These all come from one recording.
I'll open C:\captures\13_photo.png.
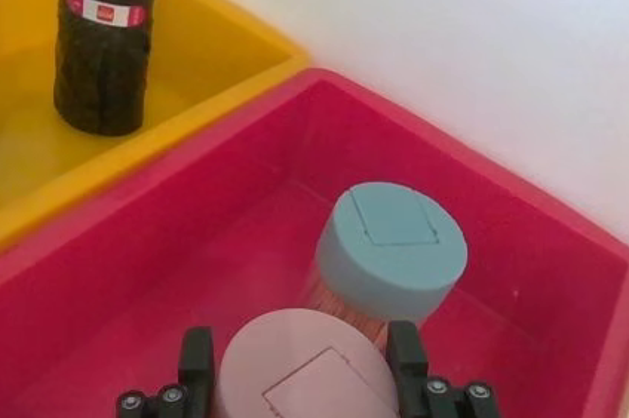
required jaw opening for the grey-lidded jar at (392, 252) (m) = 0.044
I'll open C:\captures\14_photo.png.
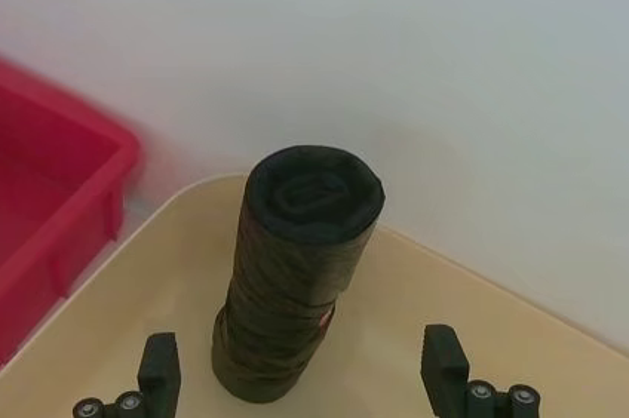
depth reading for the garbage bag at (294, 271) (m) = 0.205
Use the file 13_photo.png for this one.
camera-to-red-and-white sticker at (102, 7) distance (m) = 0.253
